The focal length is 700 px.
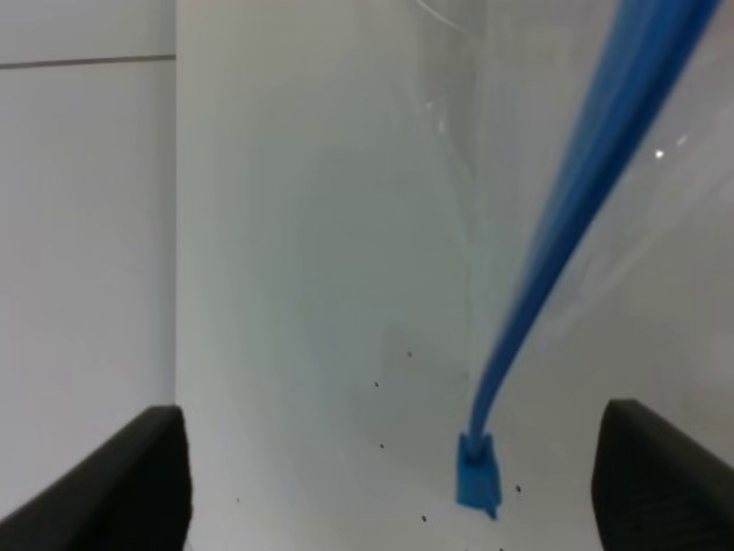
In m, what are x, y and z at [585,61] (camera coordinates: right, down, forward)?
(0.057, -0.055, 0.184)

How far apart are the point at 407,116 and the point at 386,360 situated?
0.089m

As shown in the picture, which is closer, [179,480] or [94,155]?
[179,480]

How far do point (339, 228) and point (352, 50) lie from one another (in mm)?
65

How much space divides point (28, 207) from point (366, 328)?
0.329 m

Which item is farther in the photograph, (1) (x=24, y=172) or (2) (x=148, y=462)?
(1) (x=24, y=172)

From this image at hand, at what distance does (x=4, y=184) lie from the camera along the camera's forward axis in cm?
47.9

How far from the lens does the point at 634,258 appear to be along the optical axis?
0.591 ft

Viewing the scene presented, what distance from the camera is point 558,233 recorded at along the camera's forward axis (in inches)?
7.85

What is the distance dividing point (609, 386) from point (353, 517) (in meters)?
0.140

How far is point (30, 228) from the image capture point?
497mm

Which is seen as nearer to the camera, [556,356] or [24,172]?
[556,356]

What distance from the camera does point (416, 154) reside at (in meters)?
0.231

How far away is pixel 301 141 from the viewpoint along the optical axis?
0.276m

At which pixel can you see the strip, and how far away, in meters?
(555, 255), 0.202 meters

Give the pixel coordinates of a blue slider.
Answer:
[476, 474]

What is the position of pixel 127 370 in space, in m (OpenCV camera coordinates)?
(-0.194, 0.077, 0.576)

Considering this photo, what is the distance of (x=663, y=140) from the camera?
0.172 metres

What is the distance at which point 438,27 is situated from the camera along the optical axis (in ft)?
0.701
